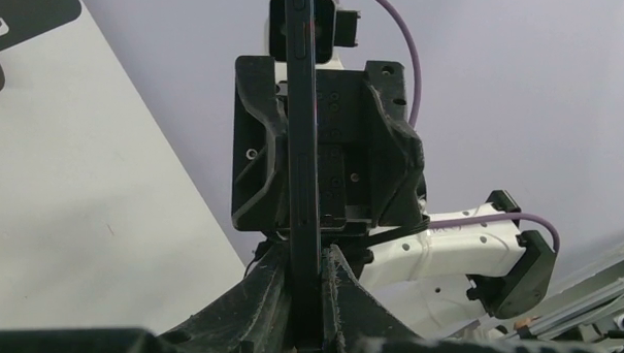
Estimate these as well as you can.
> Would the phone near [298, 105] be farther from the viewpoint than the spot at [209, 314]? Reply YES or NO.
YES
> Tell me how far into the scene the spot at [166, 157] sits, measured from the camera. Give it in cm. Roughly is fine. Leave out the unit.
78
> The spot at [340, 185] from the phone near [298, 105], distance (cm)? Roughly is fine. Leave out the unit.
13
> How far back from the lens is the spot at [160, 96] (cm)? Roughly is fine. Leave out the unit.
85
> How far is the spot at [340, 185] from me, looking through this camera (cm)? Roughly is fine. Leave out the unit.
25
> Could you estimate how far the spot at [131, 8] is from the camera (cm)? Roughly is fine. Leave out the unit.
84
